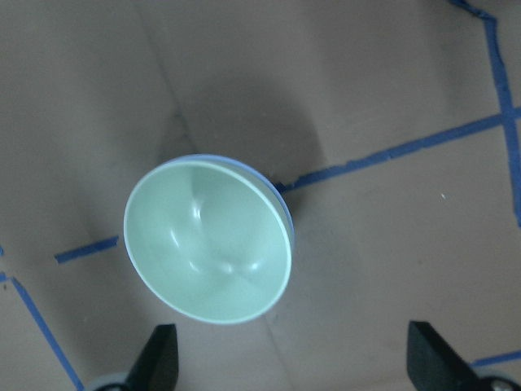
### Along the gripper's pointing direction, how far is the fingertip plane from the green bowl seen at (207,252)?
184 millimetres

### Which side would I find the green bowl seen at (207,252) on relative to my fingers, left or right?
left

